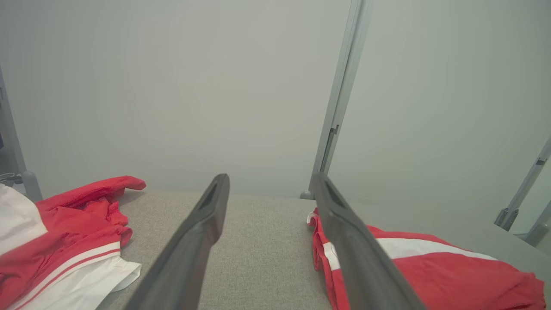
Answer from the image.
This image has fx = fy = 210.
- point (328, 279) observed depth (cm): 25
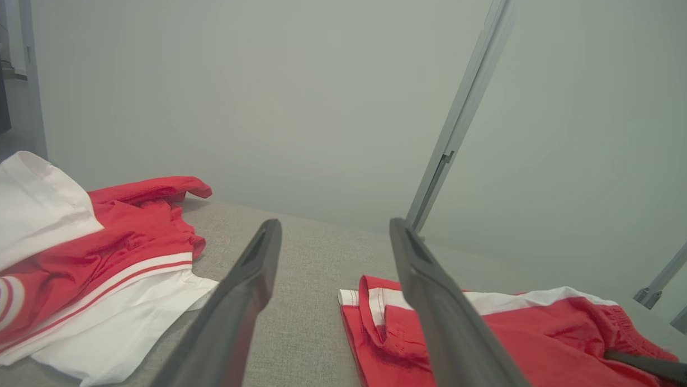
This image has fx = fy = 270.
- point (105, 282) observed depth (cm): 22
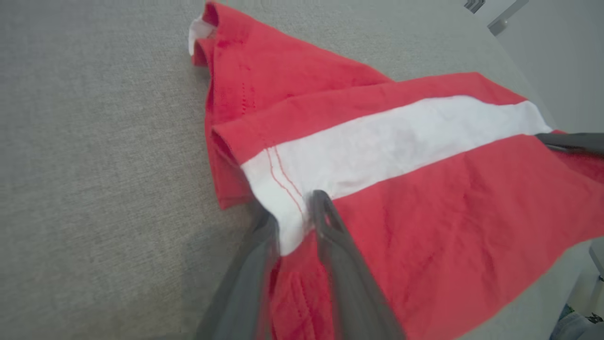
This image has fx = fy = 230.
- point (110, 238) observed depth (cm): 11
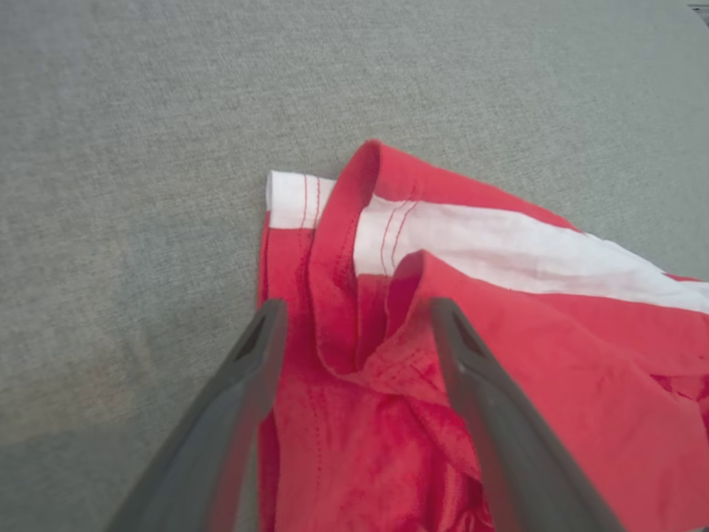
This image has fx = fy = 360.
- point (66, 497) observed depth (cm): 10
